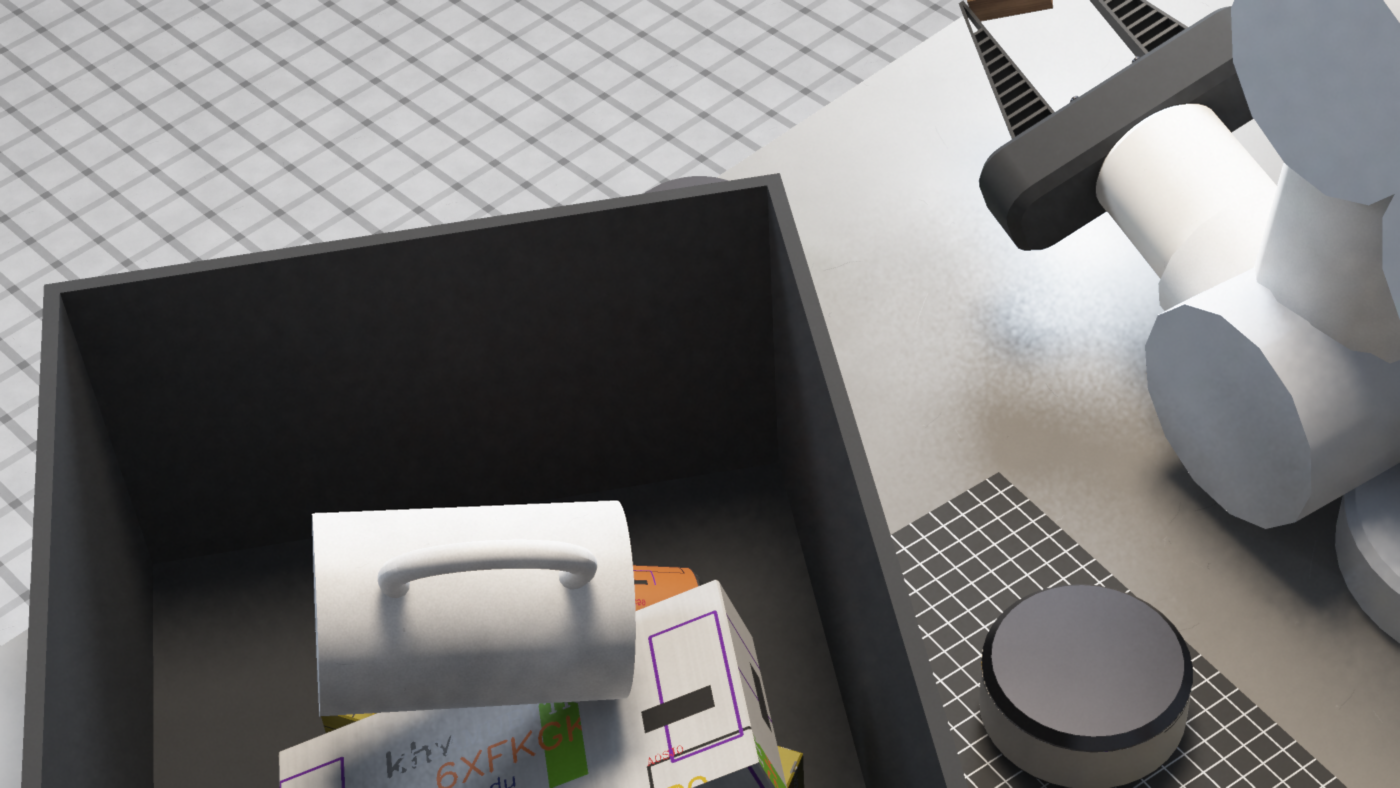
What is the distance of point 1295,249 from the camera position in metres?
0.94

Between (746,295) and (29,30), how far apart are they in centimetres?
202.9

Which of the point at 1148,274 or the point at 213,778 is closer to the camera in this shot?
the point at 213,778

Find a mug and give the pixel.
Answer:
(473, 607)

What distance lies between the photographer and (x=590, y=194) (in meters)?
2.52

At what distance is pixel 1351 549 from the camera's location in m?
0.98

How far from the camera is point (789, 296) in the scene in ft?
3.03

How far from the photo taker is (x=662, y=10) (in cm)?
274.8

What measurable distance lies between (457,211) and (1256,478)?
1629mm

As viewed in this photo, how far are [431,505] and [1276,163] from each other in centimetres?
47.9

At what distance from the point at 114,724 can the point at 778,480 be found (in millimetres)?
321

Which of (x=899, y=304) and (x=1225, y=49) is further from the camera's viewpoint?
(x=899, y=304)

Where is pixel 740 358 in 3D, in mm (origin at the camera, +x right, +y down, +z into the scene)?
(18, -16, 1006)

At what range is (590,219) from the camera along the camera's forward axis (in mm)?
936

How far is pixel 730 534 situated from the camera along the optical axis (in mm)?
1029

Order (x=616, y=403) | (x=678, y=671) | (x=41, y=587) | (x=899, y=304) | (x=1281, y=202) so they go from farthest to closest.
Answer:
1. (x=899, y=304)
2. (x=616, y=403)
3. (x=1281, y=202)
4. (x=678, y=671)
5. (x=41, y=587)

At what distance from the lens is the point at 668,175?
2.53 meters

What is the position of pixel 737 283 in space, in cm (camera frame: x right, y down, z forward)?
(1.6, -4.7, 97.4)
